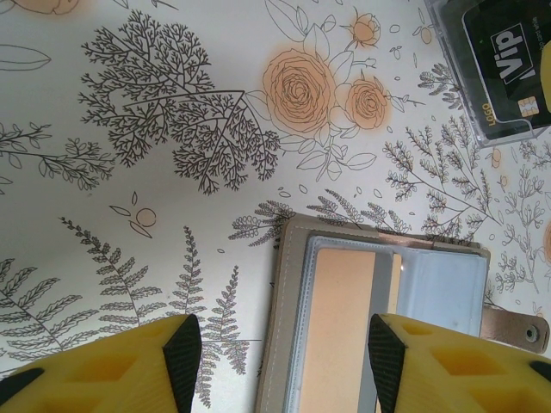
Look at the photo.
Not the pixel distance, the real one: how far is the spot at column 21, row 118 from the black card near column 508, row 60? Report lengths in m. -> 0.240 m
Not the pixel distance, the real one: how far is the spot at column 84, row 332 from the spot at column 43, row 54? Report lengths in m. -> 0.099 m
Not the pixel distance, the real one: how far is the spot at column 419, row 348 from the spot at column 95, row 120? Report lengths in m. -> 0.125 m
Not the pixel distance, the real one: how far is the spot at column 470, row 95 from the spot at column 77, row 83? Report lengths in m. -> 0.223 m
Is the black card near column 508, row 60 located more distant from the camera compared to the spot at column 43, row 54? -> yes
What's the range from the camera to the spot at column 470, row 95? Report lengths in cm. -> 21.7 cm
